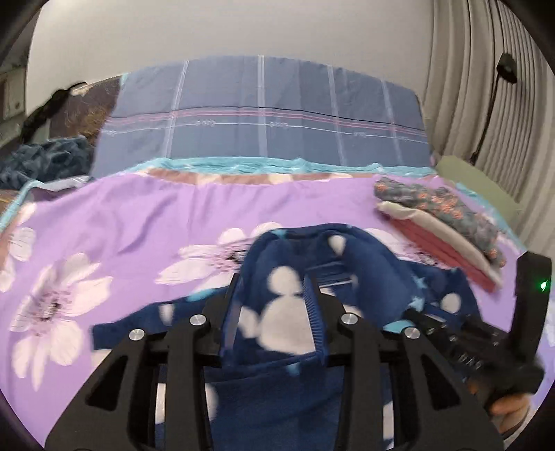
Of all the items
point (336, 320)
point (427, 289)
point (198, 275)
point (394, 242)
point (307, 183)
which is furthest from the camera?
point (307, 183)

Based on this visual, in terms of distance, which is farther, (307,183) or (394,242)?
(307,183)

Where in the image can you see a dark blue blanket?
[45, 160]

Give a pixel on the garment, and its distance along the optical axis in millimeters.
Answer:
(287, 263), 213 millimeters

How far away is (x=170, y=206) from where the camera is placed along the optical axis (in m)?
0.42

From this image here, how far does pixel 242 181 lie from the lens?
552 millimetres

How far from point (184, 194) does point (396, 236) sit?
1.506 feet

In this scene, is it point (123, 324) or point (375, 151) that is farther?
point (375, 151)

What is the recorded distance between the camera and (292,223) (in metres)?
0.42

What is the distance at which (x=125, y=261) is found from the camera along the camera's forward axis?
0.28m

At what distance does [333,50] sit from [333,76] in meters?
0.21

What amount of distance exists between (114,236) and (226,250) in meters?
0.22

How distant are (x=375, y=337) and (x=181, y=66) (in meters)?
0.97

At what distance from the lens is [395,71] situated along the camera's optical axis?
88.1 cm

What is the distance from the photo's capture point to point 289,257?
0.23m

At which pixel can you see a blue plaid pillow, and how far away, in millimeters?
[263, 115], 677 millimeters

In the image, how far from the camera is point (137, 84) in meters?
0.57

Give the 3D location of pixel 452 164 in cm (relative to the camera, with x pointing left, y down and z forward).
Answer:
(-96.9, -33.4, 83.6)

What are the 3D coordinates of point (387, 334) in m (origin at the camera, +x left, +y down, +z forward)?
(-0.044, 0.043, 0.067)

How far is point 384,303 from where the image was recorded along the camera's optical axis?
0.18m
